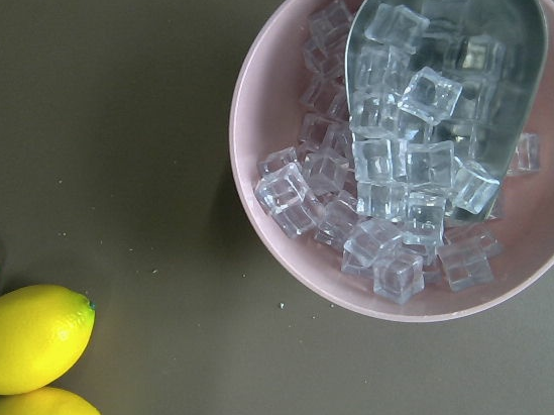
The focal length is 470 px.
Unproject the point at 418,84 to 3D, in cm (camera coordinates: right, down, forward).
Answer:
(7.6, -6.6, 25.2)

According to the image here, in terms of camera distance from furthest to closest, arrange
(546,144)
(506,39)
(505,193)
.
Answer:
(505,193) → (546,144) → (506,39)

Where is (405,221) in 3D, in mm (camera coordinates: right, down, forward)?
(72, 8, 263)

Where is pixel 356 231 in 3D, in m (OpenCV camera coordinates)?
(0.047, 0.014, 0.275)

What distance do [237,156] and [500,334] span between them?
0.24 meters

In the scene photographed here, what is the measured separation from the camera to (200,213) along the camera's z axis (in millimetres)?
349

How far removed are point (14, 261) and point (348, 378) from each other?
0.27 meters

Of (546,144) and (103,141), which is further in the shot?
(103,141)

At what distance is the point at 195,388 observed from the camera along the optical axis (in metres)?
0.35

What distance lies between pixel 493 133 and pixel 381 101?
6.3cm

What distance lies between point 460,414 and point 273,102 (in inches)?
10.54

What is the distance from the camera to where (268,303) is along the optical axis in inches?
13.81

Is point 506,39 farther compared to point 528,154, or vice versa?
point 528,154

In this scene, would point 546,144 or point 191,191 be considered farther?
point 191,191

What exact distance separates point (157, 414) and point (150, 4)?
0.31m

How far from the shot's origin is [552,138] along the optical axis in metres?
0.28

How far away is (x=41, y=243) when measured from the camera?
350mm

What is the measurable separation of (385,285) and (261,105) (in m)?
0.13

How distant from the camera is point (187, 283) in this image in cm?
35.0

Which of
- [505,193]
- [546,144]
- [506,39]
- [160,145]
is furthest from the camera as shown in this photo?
[160,145]

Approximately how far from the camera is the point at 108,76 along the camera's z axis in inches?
13.65

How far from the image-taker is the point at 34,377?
301mm

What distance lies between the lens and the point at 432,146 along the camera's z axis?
256 mm
